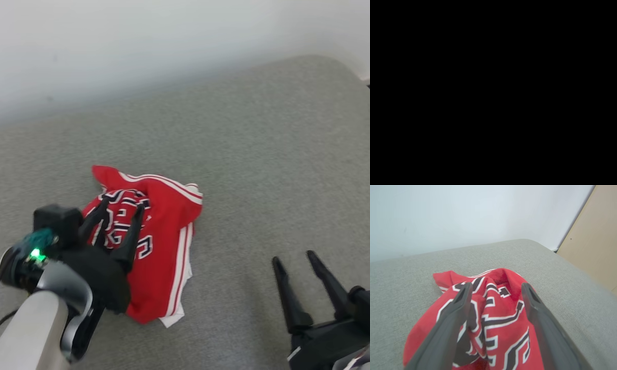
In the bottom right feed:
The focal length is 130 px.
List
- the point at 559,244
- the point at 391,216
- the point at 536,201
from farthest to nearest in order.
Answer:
1. the point at 559,244
2. the point at 536,201
3. the point at 391,216

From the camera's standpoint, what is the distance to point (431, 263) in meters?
0.30

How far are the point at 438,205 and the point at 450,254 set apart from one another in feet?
0.69

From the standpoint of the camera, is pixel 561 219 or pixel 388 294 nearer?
pixel 388 294

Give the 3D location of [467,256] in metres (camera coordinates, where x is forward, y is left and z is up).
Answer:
(0.362, 0.075, 0.061)

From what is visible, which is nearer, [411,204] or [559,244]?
[411,204]

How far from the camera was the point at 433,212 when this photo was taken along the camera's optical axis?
1.427 ft

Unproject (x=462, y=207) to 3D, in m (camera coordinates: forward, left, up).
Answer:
(0.486, 0.119, 0.269)

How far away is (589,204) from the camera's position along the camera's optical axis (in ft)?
2.87

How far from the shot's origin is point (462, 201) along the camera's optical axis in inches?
18.61

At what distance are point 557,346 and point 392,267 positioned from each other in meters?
0.32

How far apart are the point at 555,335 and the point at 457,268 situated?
275 mm

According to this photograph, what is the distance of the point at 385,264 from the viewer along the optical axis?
25.9 cm

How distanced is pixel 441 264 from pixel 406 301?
126 millimetres

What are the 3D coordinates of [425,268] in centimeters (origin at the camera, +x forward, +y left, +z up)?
(27.6, 15.3, 2.0)

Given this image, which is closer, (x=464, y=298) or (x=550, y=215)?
(x=464, y=298)

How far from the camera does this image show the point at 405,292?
0.701 ft

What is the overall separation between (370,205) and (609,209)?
1170 mm

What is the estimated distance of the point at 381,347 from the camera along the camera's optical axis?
143 mm

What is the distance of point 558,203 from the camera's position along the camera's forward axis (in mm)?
841

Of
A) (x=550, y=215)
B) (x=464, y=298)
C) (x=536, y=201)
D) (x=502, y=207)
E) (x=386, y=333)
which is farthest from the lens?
(x=550, y=215)

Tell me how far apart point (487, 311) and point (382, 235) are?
464 millimetres

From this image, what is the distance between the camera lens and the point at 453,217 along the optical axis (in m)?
0.49
